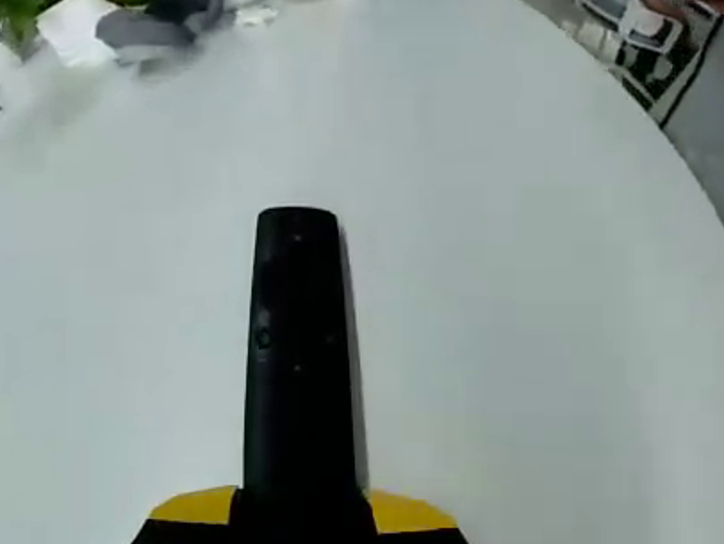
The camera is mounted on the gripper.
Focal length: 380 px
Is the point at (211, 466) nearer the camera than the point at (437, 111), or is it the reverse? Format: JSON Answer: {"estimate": "point at (211, 466)"}
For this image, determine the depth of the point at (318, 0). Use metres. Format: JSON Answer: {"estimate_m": 0.384}
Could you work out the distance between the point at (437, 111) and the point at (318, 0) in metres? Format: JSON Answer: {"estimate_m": 0.296}
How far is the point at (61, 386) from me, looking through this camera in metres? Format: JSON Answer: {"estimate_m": 0.139}
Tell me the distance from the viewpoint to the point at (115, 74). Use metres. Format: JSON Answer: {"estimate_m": 0.337}
